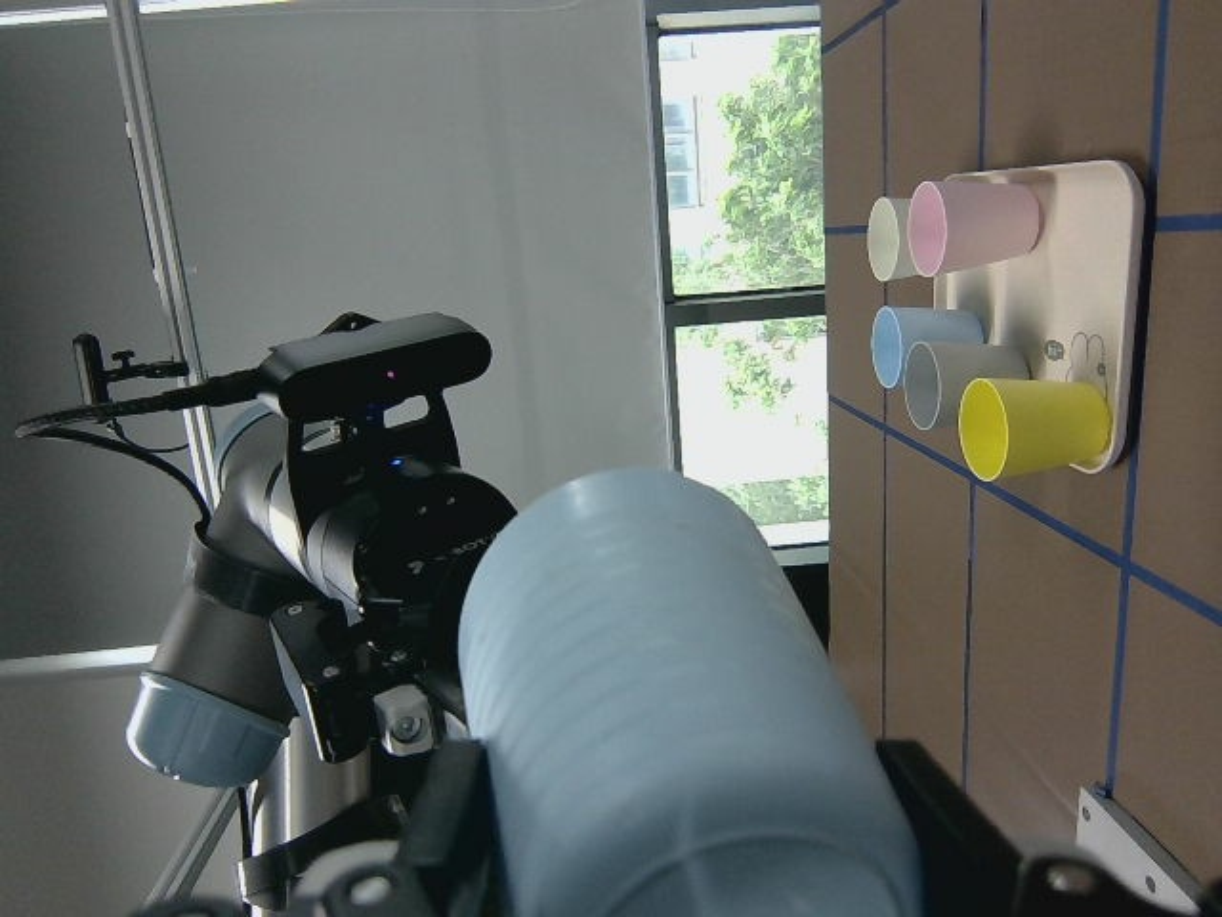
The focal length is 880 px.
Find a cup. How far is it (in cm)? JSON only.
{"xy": [1020, 425], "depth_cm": 61.6}
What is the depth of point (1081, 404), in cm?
63.1
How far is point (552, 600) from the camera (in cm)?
14.0
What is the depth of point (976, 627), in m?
0.90
